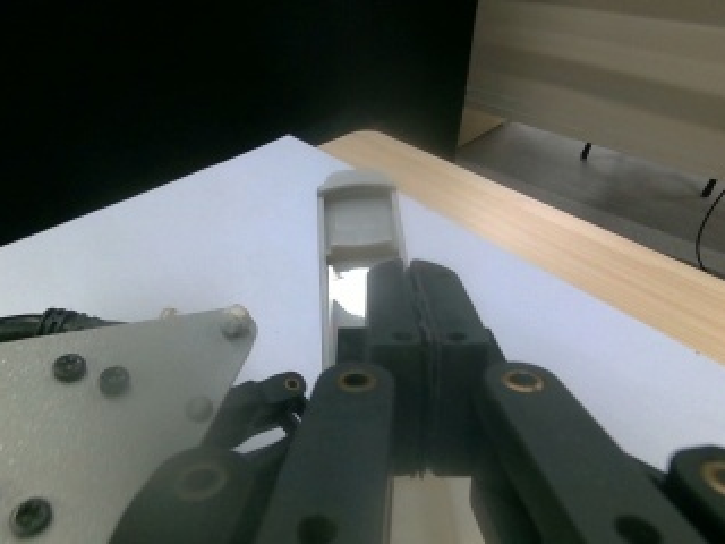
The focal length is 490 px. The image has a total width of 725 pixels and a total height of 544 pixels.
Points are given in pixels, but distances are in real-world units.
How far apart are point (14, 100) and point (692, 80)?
133.2 cm

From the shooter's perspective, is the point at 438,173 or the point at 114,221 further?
the point at 438,173

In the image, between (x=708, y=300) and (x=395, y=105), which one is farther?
(x=395, y=105)

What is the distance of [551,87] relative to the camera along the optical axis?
138.7cm

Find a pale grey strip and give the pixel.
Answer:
(361,209)

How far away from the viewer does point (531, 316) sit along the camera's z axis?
0.951ft

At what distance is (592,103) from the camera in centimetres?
132.8

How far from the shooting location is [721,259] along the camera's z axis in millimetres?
1359

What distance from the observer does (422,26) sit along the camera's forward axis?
109.4cm

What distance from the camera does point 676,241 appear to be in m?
1.45

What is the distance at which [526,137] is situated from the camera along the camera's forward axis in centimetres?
203.3

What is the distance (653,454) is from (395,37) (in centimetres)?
100.6

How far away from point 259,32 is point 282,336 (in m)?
0.67

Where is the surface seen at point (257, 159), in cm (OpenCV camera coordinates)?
(-10.0, -10.7, 46.8)

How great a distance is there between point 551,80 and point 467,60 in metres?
0.27

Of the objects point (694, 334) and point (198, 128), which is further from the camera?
point (198, 128)

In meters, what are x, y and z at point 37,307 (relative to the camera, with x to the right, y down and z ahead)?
(-0.214, 0.023, 0.323)

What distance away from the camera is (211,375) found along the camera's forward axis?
8.5 centimetres
